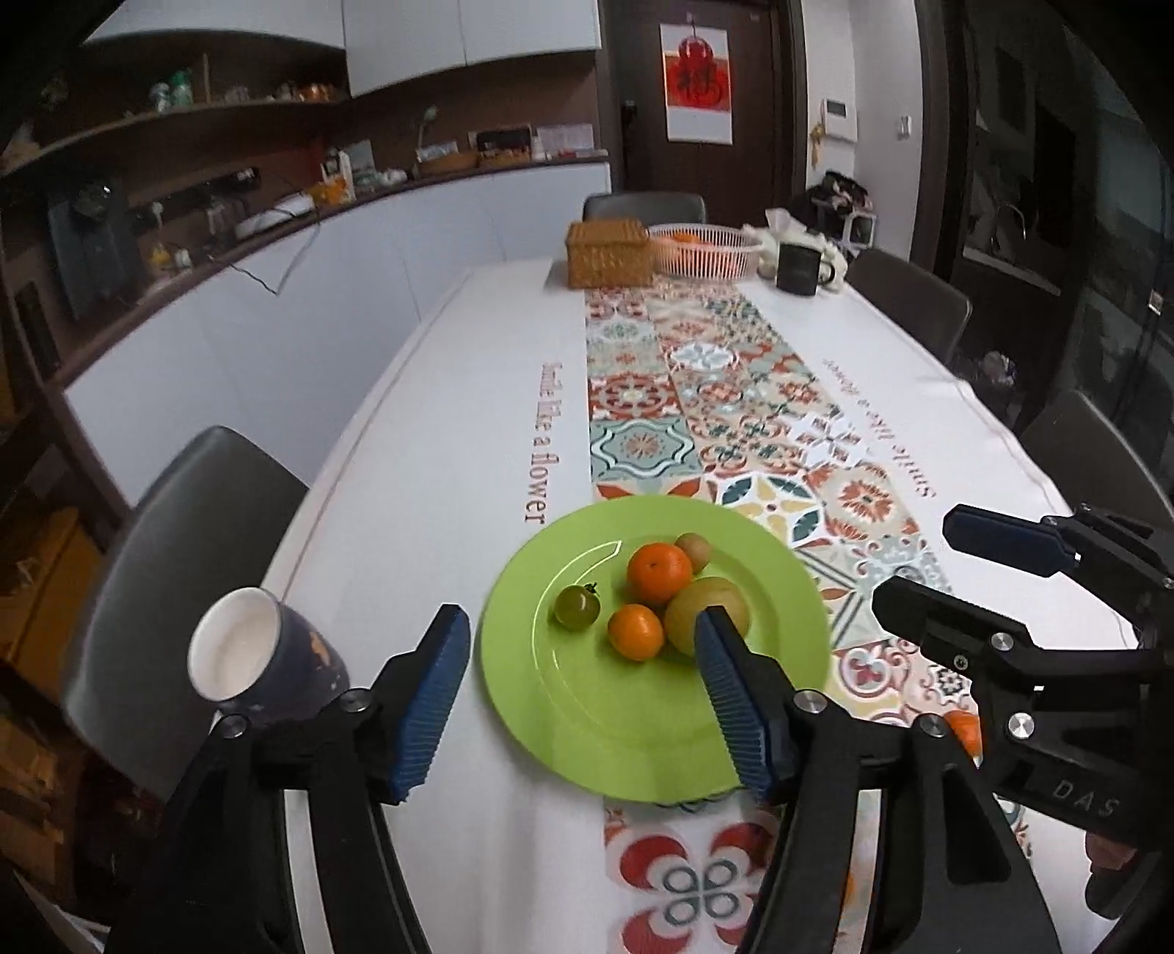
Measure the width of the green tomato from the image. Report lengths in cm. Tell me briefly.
A grasp on the green tomato requires a jaw opening of about 2.9 centimeters.
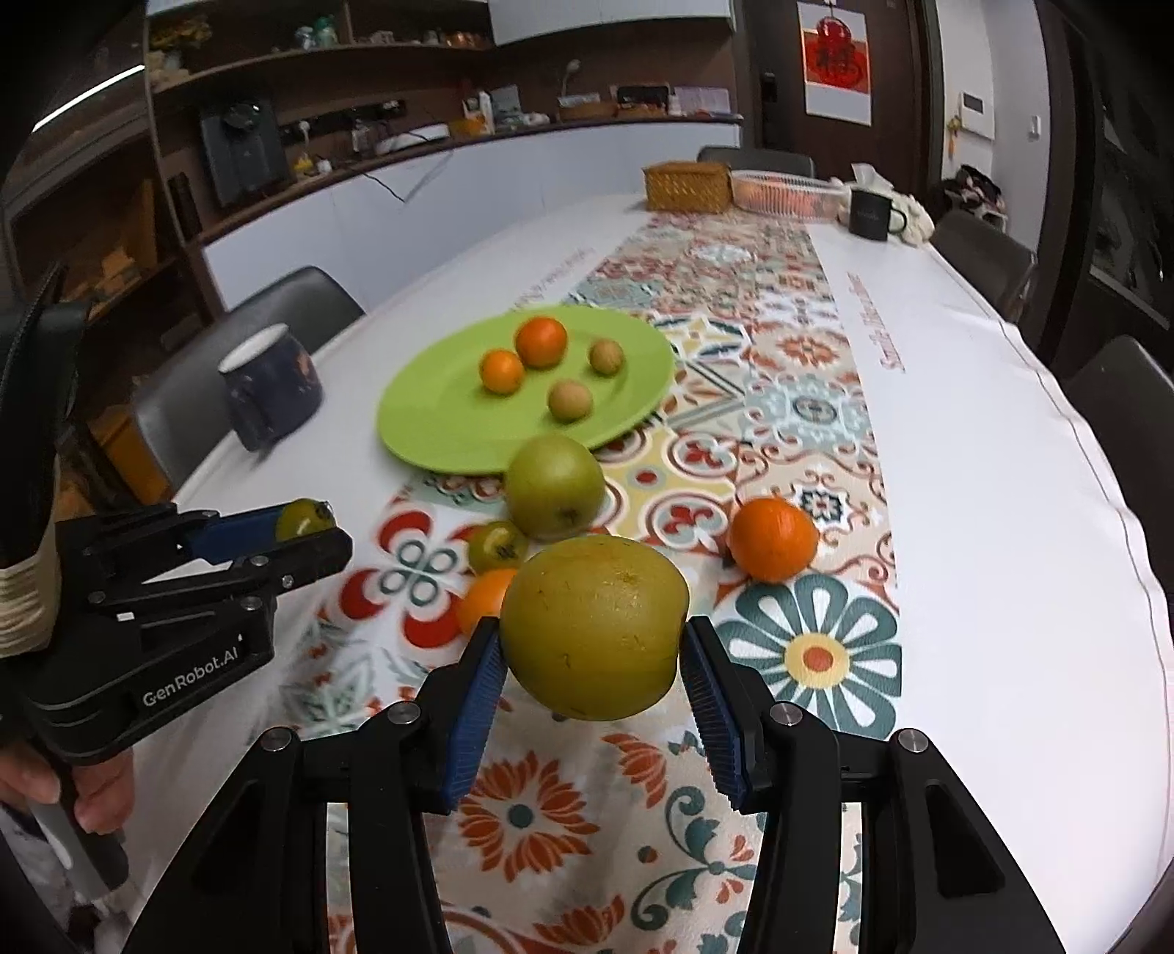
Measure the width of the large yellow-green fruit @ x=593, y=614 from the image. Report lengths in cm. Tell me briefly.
A grasp on the large yellow-green fruit @ x=593, y=614 requires a jaw opening of about 4.3 centimeters.
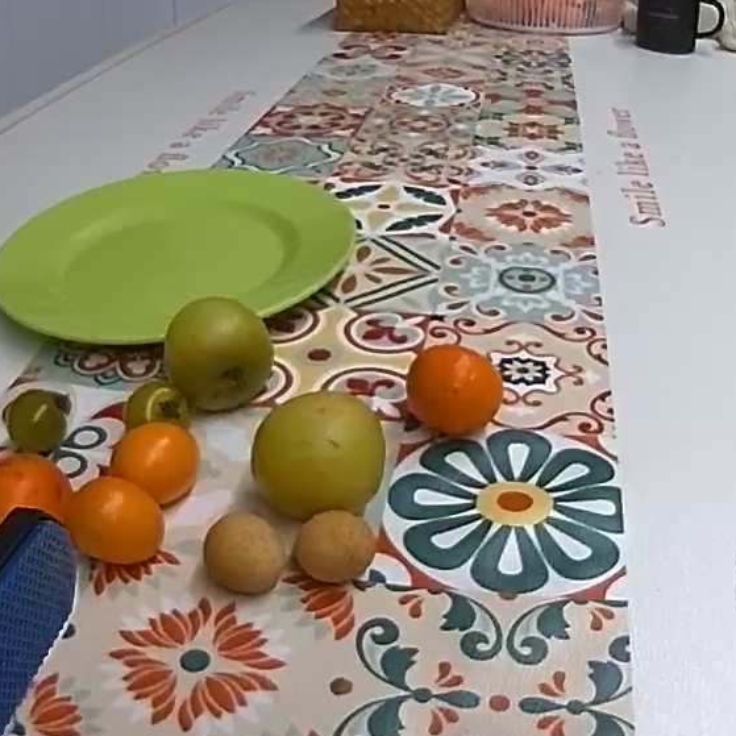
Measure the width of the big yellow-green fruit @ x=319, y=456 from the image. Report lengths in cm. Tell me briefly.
A grasp on the big yellow-green fruit @ x=319, y=456 requires a jaw opening of about 4.7 centimeters.
